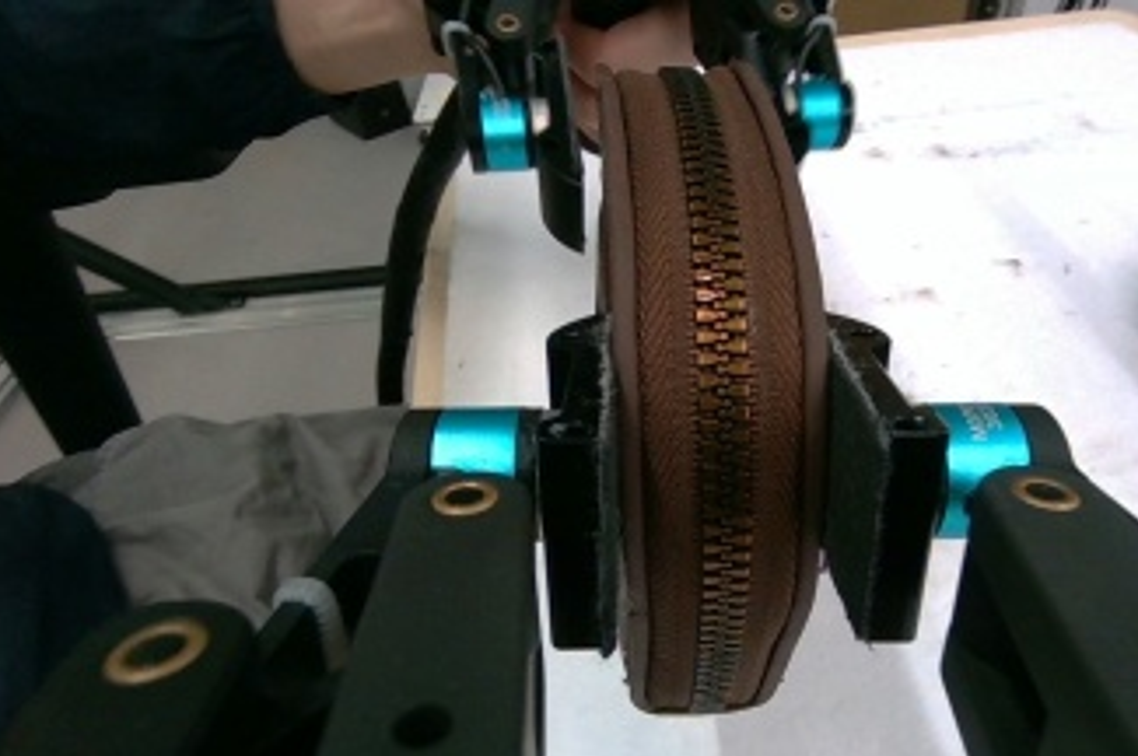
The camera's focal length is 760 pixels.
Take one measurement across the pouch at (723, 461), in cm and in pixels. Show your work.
Physical size ≈ 9.1 cm
Endpoints: (698, 76), (739, 708)
Size in the image = √((739 - 698)² + (708 - 76)²) = 633 px
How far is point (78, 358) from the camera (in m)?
0.473
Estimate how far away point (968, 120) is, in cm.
46.5
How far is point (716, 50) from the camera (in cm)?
20.2
